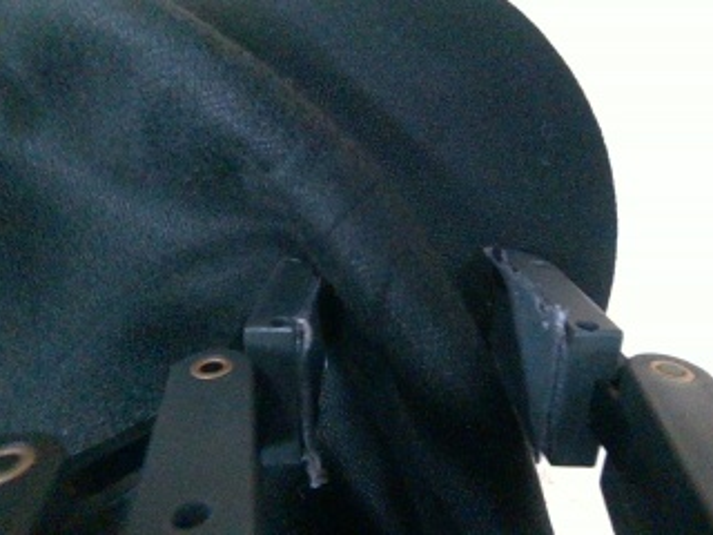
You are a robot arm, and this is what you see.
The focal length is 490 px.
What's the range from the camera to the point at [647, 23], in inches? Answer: Around 5 in.
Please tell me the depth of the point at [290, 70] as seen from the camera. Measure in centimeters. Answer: Around 11 cm.
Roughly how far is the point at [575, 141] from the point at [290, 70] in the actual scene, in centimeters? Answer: Just about 7 cm.
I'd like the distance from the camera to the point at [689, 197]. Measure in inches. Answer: Its depth is about 5 in.
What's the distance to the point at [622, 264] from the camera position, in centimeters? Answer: Depth: 14 cm.
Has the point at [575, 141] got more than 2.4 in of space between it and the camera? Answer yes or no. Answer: yes
